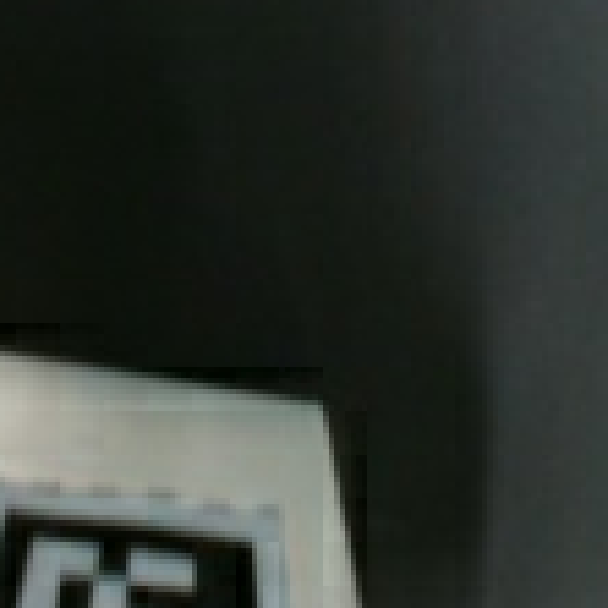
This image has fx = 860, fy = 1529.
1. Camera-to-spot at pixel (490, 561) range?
97 millimeters
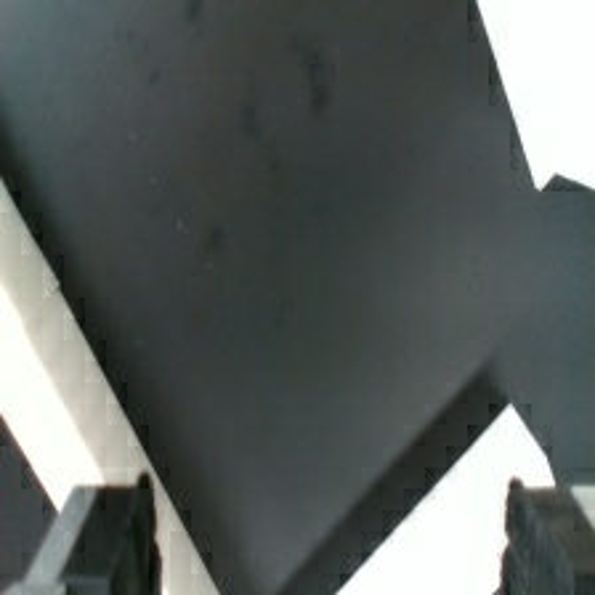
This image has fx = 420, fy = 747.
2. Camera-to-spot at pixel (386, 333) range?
199 millimeters
